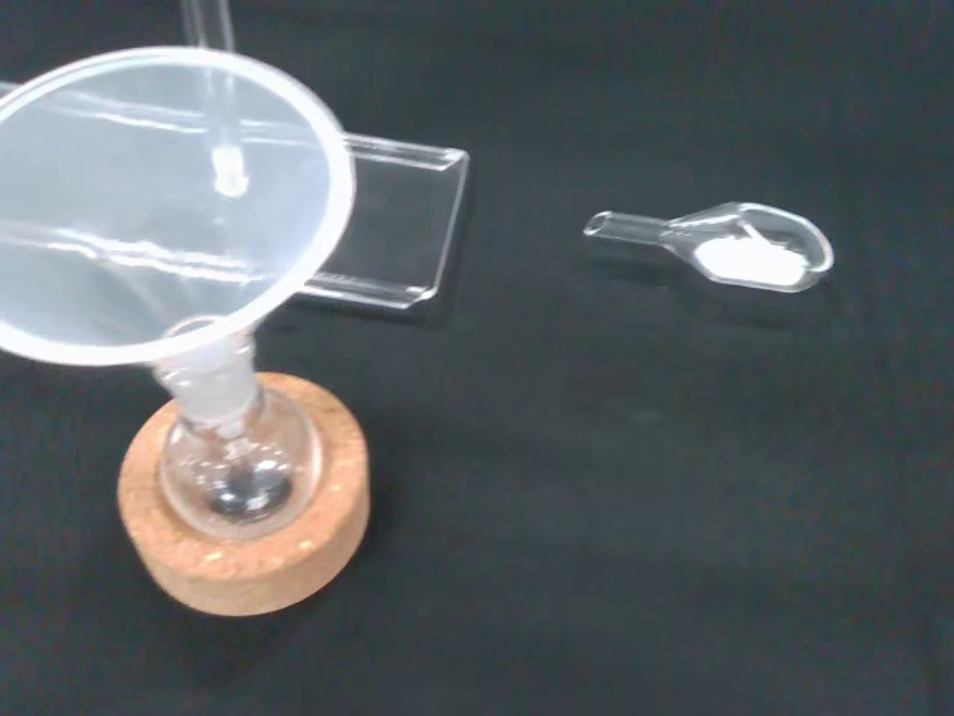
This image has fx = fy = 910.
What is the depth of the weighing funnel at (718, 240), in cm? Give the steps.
Physical size ~ 10.9 cm
Opposite edges: (587, 222), (834, 257)
Size in the image = sqrt((834 - 587)**2 + (257 - 222)**2) = 249 px
Distance from the camera = focal length * physical size / size in the image = 910 * 10.9 / 249 = 39.8 cm
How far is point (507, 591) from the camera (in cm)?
31.4
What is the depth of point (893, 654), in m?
0.308
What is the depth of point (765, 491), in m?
0.344
